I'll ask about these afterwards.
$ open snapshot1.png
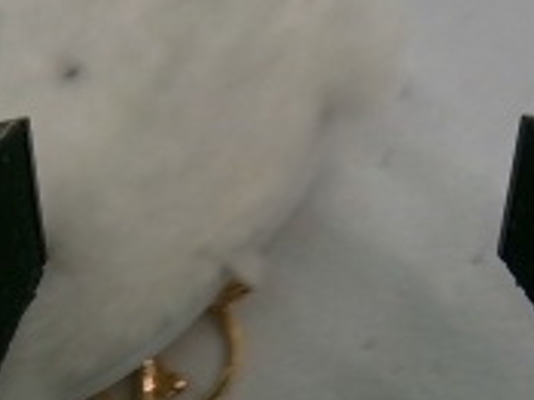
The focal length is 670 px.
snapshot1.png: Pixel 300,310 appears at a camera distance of 128mm.
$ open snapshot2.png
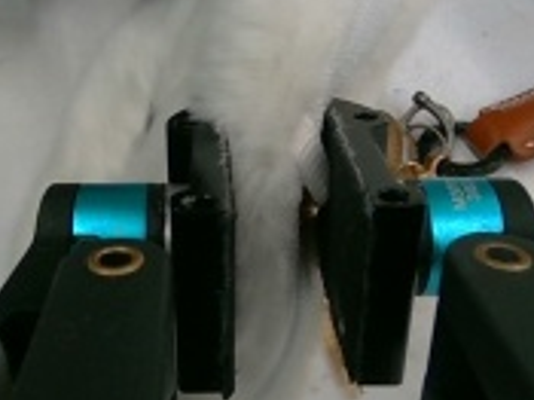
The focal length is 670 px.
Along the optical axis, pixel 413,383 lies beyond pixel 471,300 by 101mm.
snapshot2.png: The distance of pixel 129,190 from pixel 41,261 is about 16mm.
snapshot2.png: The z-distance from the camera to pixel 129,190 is 94mm.
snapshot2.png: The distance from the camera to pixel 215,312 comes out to 91mm.
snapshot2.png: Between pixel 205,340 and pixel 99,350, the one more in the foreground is pixel 99,350.
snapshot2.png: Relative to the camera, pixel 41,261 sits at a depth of 84mm.
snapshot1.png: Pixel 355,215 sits 138mm from the camera.
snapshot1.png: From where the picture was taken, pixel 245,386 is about 121mm away.
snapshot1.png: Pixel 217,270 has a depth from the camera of 131mm.
